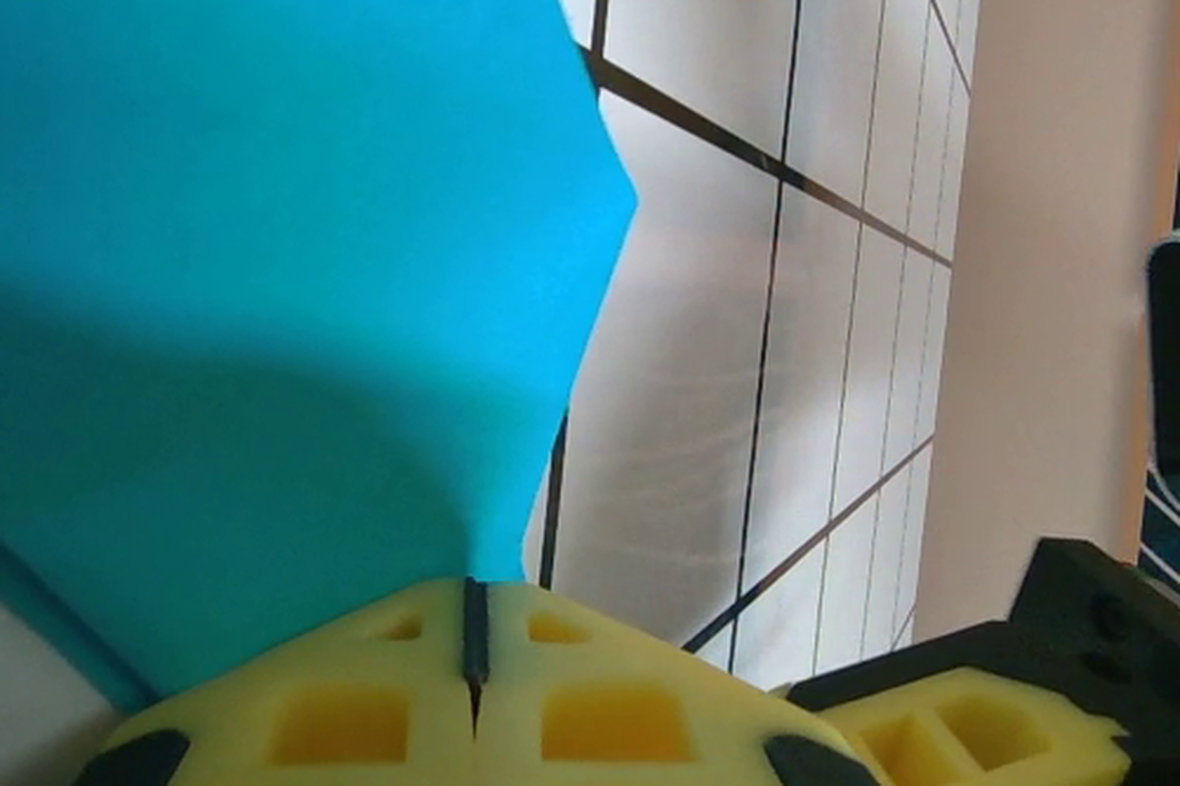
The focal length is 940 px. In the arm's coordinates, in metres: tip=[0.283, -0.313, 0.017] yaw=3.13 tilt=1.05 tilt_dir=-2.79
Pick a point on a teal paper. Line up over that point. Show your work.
Teal paper: at (184, 191)
Where the gripper would land: (413, 609)
Error right in the picture ≈ -0.031 m
Error up in the picture ≈ 0.045 m
Picture right, in the arm's axes = (cos(yaw), sin(yaw)) = (cos(3.13), sin(3.13)) = (-1.000, 0.012)
Picture up, in the arm's axes = (-sin(yaw), cos(yaw)) = (-0.012, -1.000)
Move = error right × picture right + error up × picture up = -0.031 × (-1.000, 0.012) + 0.045 × (-0.012, -1.000) = (0.030, -0.045) m
Target = tip + move = (0.283, -0.313) + (0.030, -0.045) = (0.313, -0.358) m
Length of the move = √(0.030² + (-0.045)²) = 0.054 m
Already lined up (within 0.02 m)? 0.054 ≥ 0.02, so no
